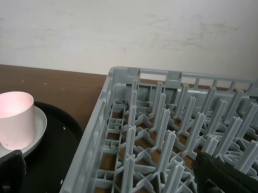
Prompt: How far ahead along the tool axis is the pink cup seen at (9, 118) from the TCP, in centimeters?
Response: approximately 14.9cm

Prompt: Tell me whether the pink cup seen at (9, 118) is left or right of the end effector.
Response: left

